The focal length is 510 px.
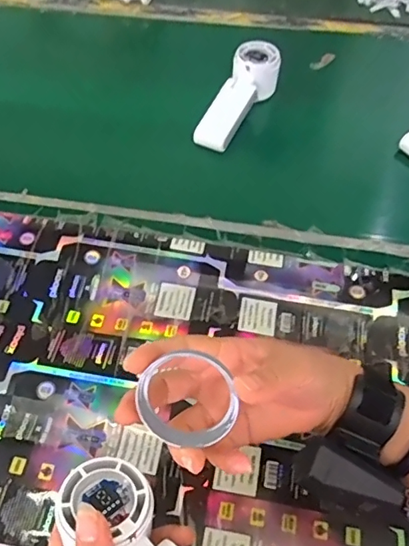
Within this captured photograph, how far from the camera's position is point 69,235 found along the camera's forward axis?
52.5 centimetres

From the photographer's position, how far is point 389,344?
474mm

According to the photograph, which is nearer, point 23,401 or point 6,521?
point 6,521

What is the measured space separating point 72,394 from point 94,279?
124 mm

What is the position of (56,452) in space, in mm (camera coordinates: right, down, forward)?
(-120, 146, 397)

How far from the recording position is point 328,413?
345 millimetres

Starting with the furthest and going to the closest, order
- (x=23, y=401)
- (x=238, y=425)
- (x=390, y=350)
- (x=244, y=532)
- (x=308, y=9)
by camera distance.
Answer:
(x=308, y=9), (x=390, y=350), (x=23, y=401), (x=244, y=532), (x=238, y=425)

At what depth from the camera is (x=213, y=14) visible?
83.4 cm

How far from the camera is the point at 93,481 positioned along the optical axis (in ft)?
0.983

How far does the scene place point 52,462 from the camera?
1.285 ft

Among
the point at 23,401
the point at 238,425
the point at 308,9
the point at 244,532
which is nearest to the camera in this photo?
the point at 238,425

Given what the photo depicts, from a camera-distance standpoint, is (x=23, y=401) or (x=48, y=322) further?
(x=48, y=322)

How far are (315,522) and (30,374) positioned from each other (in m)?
0.266

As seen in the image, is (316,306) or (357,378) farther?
(316,306)

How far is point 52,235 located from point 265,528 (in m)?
0.344

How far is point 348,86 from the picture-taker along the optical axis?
836mm

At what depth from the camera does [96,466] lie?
1.004ft

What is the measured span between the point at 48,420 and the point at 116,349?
0.283 feet

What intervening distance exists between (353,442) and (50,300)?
305 millimetres

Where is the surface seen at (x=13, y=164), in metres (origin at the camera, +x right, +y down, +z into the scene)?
(-0.278, -0.156, 0.746)

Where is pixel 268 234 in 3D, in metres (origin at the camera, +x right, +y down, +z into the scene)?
(0.068, -0.040, 0.555)

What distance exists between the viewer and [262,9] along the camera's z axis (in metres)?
0.843
